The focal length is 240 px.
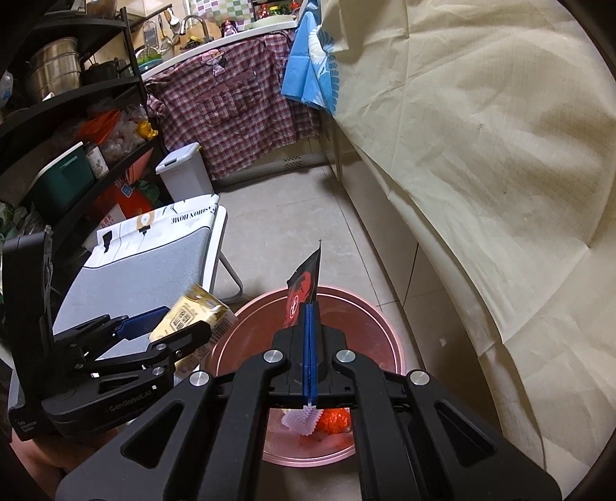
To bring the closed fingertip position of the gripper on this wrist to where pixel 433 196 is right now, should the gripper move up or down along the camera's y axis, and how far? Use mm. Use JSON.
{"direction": "up", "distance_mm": 80}

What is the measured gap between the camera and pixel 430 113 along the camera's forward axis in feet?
0.462

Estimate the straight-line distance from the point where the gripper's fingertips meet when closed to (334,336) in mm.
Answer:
35

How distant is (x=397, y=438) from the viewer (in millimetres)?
42

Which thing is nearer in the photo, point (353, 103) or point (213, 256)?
point (353, 103)

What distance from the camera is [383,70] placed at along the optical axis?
192mm

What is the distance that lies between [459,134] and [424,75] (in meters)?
0.068

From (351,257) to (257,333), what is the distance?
0.469 metres

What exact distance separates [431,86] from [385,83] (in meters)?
0.085

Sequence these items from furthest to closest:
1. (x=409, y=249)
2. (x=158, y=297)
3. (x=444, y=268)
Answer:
(x=409, y=249), (x=158, y=297), (x=444, y=268)

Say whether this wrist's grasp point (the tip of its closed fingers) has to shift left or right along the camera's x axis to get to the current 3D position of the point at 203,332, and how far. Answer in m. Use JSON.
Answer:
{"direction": "left", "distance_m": 0.077}

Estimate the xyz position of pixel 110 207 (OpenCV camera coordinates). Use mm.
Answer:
(-759, -174, 661)

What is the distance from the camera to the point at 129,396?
74 mm

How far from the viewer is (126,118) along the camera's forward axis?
0.773 meters

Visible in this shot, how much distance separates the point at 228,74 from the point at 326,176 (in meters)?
0.717

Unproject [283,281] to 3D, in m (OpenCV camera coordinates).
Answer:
(-0.074, 0.088, 0.729)

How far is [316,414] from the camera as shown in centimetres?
34.3

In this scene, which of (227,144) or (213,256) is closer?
(213,256)

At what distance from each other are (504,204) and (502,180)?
0.013 metres

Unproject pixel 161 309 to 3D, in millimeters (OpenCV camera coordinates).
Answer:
(-133, 51, 181)

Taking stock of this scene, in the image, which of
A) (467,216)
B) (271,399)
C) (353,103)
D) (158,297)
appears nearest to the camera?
(271,399)

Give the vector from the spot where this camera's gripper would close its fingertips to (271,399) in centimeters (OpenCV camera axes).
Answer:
(-1.3, 1.2, -6.3)

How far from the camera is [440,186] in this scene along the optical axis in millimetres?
149

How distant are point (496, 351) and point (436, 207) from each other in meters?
0.111

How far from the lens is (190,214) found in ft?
1.565

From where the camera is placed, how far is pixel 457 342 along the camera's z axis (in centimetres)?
24.4

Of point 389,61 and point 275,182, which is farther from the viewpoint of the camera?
point 275,182
